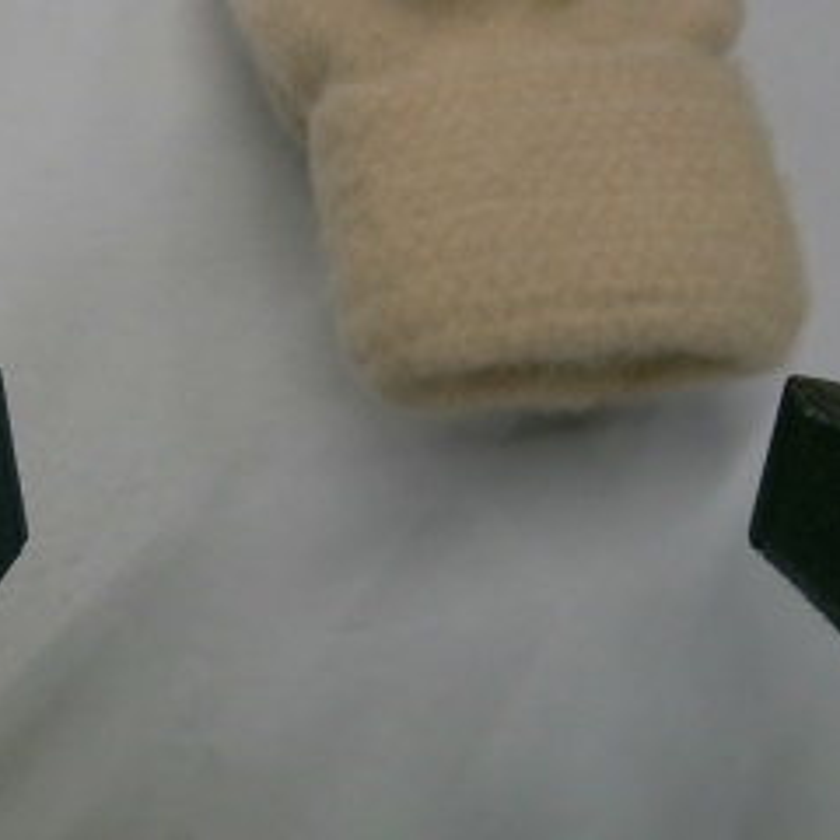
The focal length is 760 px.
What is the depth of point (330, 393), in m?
0.141
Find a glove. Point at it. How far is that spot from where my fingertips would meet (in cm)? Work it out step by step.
Where the fingertips would meet: pixel (373, 387), depth ≈ 10.8 cm
Glove: pixel (558, 225), depth ≈ 10.7 cm
Ahead = object depth − fingertip depth = 10.7 − 10.8 = -0.1 cm
Right of the fingertips ≈ 2.6 cm
Down from the fingertips ≈ -2.3 cm
Distance = √(ahead² + right² + down²) = √((-0.1)² + 2.6² + (-2.3)²) = 3.5 cm
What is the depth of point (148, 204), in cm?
15.9
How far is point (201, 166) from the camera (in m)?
0.163
